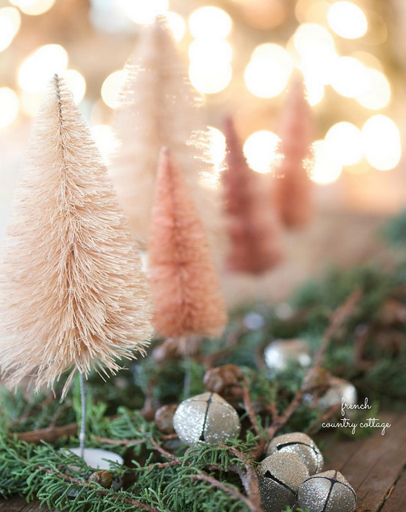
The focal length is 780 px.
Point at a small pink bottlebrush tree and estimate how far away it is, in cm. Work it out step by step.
Pixel: (247, 213)
Edges: (229, 118), (259, 273)
Size in the image = √((259 − 229)² + (273 − 118)²) = 158 px
Actual size ≈ 12.7 cm
Distance = focal length × actual size / size in the image = 780 × 12.7 / 158 = 62.7 cm
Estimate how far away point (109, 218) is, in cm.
43.4
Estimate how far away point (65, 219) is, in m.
0.429
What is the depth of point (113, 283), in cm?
43.1
